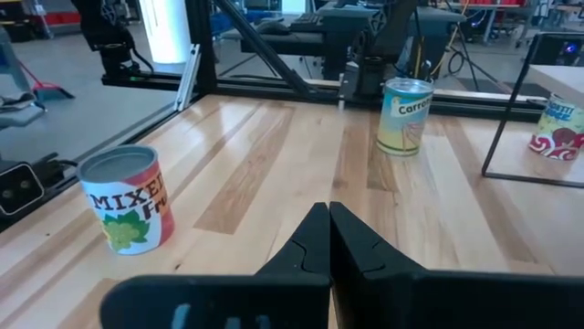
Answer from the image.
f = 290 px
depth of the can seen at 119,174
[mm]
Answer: 253 mm
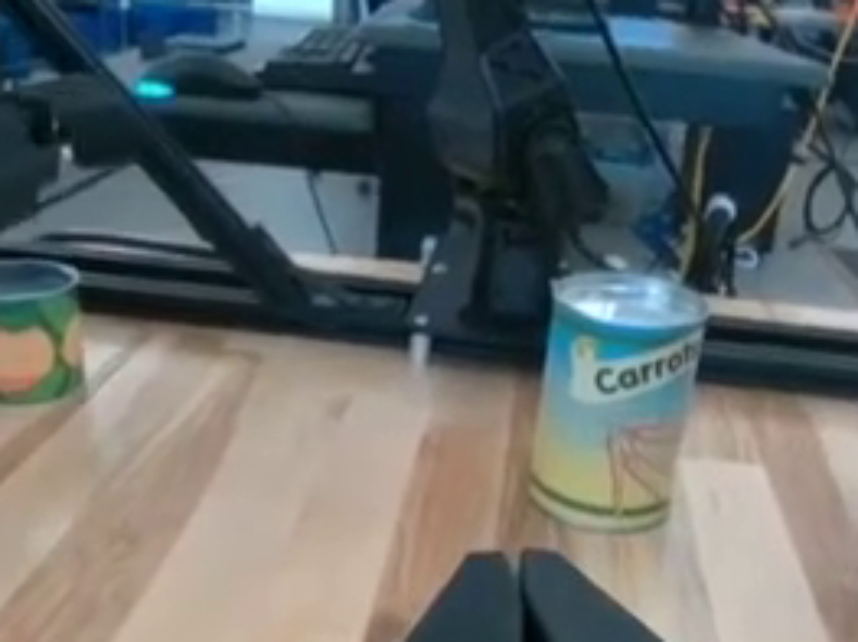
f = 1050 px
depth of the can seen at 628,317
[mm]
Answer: 435 mm
